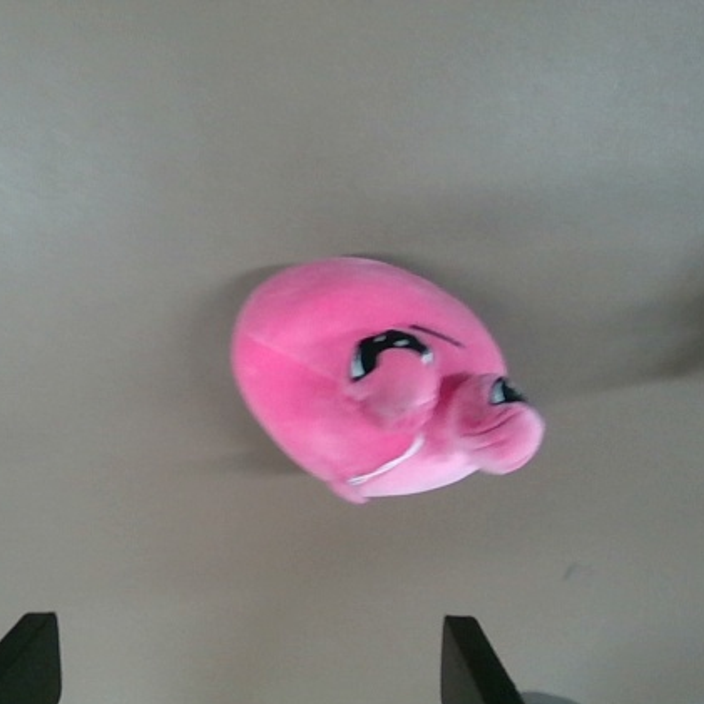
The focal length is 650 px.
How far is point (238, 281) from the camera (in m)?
0.48
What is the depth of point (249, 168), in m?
0.46
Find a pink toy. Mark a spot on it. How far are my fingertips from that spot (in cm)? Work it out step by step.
Where the fingertips would meet: at (250, 653), depth ≈ 16.4 cm
Pink toy: at (373, 377), depth ≈ 32.8 cm
Ahead = object depth - fingertip depth = 32.8 - 16.4 = 16.4 cm
Right of the fingertips ≈ 5.2 cm
Down from the fingertips ≈ -7.8 cm
Distance = √(ahead² + right² + down²) = √(16.4² + 5.2² + (-7.8)²) = 18.9 cm
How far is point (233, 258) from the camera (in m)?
0.48
